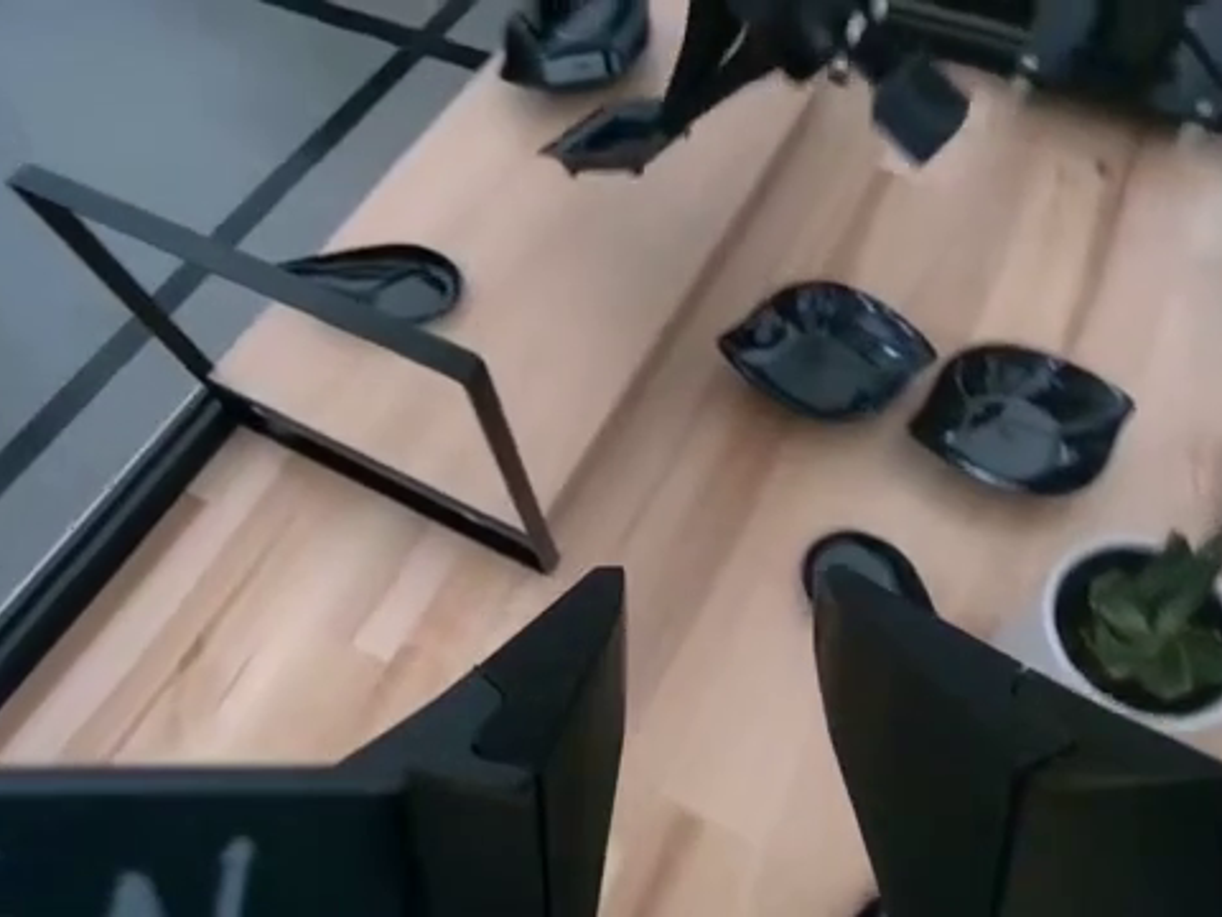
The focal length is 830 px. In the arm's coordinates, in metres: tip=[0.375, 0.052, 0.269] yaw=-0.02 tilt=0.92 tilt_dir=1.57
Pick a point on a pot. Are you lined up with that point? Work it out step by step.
Pot: pixel (1032, 640)
Going straight down, the gripper lands at: (696, 873)
Offset right in the picture ≈ 0.134 m
Offset up in the picture ≈ 0.076 m
Picture right, in the arm's axes = (cos(yaw), sin(yaw)) = (cos(-0.02), sin(-0.02)) = (1.000, -0.020)
Picture up, in the arm's axes = (-sin(yaw), cos(yaw)) = (0.020, 1.000)
Move = offset right × picture right + offset up × picture up = 0.134 × (1.000, -0.020) + 0.076 × (0.020, 1.000) = (0.136, 0.073) m
Target = tip + move = (0.375, 0.052) + (0.136, 0.073) = (0.511, 0.125) m
Distance to move = √(0.136² + 0.073²) = 0.154 m
Lined up (within 0.02 m)? 0.154 ≥ 0.02, so no
